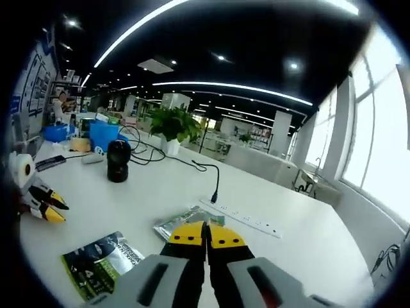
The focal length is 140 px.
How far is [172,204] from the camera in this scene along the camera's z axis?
0.372 metres

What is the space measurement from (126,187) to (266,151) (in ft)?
16.973

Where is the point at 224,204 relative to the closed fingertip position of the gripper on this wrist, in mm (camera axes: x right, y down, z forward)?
(30, 106, 321)

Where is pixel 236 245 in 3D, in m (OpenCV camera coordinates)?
(0.015, 0.053, 0.070)

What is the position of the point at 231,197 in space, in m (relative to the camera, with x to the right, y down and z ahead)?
(0.076, 0.155, 0.513)

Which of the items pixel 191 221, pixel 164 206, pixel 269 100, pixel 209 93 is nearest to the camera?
pixel 191 221

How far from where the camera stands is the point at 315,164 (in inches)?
98.81

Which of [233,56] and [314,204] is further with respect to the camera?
[233,56]

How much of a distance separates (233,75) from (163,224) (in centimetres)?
404.7

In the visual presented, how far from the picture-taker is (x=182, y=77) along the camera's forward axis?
420.8cm

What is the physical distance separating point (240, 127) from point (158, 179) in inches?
192.22

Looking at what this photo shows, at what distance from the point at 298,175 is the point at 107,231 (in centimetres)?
274.1

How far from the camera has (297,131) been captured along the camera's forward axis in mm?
5085

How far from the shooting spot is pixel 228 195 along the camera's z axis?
1.727 feet

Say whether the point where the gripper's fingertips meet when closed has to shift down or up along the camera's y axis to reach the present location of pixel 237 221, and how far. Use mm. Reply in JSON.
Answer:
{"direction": "down", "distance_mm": 135}

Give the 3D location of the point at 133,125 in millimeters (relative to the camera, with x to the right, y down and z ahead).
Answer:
(-794, -332, 1180)

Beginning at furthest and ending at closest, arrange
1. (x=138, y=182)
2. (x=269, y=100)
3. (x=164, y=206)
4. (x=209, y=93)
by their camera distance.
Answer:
1. (x=209, y=93)
2. (x=269, y=100)
3. (x=138, y=182)
4. (x=164, y=206)

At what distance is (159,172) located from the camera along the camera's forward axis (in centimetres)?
56.1

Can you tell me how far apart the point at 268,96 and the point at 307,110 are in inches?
59.89

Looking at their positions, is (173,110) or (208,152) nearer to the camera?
(173,110)

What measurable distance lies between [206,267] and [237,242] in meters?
0.194

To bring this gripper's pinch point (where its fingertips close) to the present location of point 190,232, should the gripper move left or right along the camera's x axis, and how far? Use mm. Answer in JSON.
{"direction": "left", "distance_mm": 26}

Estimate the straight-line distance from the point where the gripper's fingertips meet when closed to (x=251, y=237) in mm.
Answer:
259

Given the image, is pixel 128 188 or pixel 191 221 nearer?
pixel 191 221

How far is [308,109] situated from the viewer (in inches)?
142.85

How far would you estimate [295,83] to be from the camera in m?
2.577

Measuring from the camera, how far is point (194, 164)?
0.815 metres
